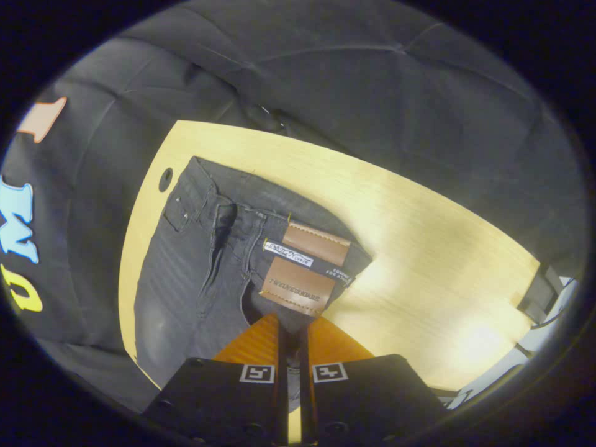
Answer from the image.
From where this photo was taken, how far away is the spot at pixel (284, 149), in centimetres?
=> 22.6 centimetres
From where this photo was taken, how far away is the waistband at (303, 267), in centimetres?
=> 14.3 centimetres
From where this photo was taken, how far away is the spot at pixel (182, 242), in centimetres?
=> 24.5 centimetres
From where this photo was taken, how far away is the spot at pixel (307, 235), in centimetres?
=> 15.2 centimetres
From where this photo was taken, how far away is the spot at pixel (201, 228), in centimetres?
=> 22.7 centimetres
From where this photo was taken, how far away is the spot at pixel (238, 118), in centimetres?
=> 70.7 centimetres
